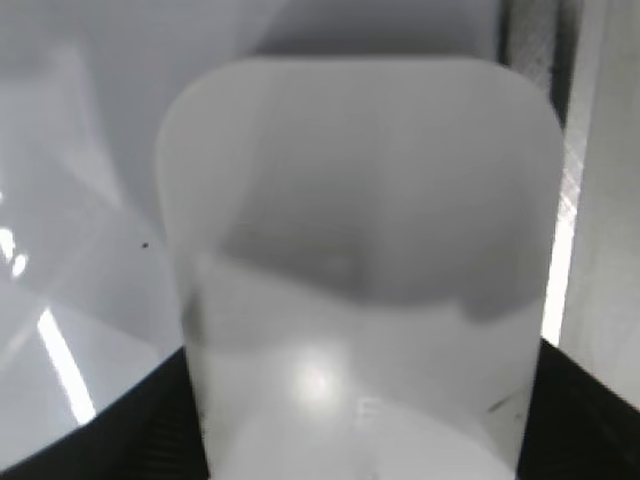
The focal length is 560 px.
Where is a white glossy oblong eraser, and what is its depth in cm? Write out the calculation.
Pixel: (360, 309)
Edges: (184, 303), (542, 303)
Apparent size = 542 - 184 = 358 px
True size ≈ 6.1 cm
Distance from the camera = focal length × true size / apparent size = 560 × 6.1 / 358 = 9.5 cm
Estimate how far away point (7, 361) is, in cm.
15.0
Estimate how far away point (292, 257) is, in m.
0.089
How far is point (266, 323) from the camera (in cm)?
9.3
